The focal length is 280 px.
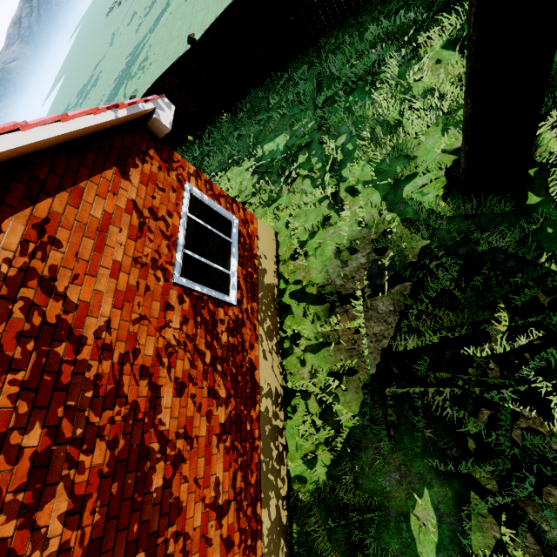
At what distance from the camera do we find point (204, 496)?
3703mm

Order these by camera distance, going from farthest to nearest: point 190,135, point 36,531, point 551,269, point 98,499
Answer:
point 190,135
point 551,269
point 98,499
point 36,531

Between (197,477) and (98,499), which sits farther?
(197,477)

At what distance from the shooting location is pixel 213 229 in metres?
5.39

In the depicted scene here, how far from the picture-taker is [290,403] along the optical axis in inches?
221

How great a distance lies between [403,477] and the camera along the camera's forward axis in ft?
13.7

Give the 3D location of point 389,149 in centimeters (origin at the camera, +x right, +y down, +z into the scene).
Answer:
(241, -281, 606)

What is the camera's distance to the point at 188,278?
454 cm

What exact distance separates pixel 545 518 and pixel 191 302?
5.19 m

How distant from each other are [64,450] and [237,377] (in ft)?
8.32

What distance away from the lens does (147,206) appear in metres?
4.23

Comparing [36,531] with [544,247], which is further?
[544,247]

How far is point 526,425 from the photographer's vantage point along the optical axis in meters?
3.64

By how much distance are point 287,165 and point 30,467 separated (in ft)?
25.9

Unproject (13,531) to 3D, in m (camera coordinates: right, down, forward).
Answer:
(-2.14, 2.04, 2.25)

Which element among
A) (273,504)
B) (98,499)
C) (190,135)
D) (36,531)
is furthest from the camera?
(190,135)

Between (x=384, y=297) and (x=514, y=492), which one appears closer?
(x=514, y=492)

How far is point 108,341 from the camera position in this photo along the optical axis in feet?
10.6

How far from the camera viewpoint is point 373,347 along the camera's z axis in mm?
5051

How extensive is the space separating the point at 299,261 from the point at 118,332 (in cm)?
407

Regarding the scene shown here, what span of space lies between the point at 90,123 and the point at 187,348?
321 centimetres

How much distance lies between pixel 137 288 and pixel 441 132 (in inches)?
252

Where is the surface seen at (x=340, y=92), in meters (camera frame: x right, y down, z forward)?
(1.71, -5.10, 7.64)
